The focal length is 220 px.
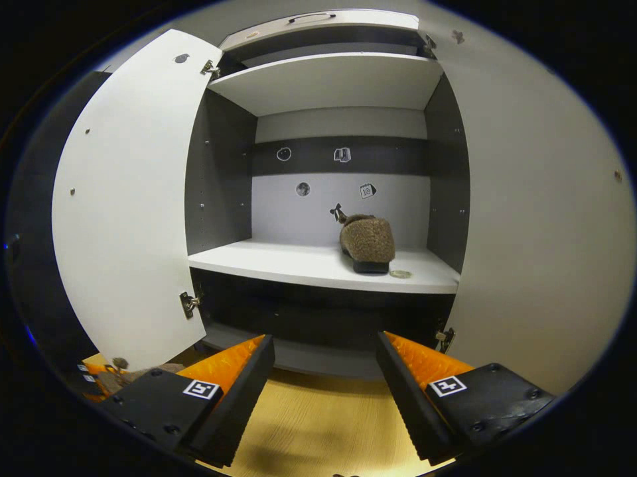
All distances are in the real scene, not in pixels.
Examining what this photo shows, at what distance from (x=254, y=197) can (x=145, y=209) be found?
1.197 feet

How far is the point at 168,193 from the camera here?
0.299 m

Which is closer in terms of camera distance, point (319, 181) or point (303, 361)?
point (303, 361)

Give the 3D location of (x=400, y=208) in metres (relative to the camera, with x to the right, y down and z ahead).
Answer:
(0.207, -0.088, 0.505)

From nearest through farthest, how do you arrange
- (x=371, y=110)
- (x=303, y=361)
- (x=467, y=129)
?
1. (x=467, y=129)
2. (x=303, y=361)
3. (x=371, y=110)

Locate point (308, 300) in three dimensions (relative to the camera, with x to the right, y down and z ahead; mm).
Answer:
(-28, 203, 588)

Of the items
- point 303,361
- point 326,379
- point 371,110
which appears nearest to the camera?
point 303,361

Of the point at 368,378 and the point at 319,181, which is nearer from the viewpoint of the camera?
the point at 368,378

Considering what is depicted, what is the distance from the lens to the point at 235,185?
512 millimetres

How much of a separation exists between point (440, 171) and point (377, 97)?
282mm

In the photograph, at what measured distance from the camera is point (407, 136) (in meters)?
0.468

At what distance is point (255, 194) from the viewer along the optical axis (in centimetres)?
59.4

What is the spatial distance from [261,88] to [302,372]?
705mm

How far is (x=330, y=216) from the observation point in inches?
21.74

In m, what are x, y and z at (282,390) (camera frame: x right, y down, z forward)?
(-0.082, 0.379, 0.347)

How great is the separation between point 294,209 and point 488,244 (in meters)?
0.478

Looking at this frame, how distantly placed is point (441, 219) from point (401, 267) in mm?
166

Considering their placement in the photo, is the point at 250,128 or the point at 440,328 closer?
the point at 440,328

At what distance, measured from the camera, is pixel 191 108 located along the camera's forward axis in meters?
0.295

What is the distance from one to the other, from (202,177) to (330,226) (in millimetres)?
346

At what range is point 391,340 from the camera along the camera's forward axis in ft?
0.408

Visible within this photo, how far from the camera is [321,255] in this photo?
1.385 ft

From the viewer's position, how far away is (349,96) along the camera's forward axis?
0.432 metres
